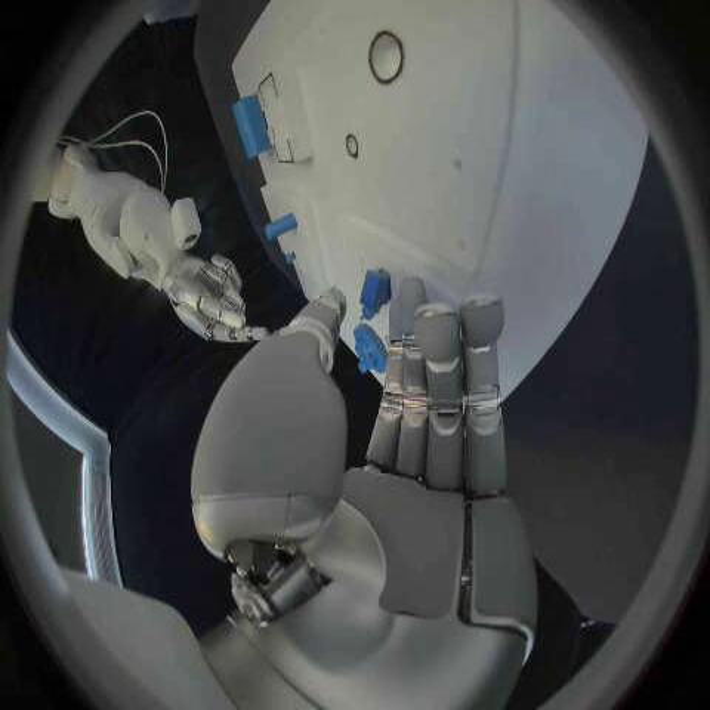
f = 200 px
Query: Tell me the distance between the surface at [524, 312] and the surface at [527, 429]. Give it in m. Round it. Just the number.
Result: 0.08
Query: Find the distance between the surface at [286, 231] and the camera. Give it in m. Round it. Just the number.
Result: 0.22
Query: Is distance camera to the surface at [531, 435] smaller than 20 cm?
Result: yes
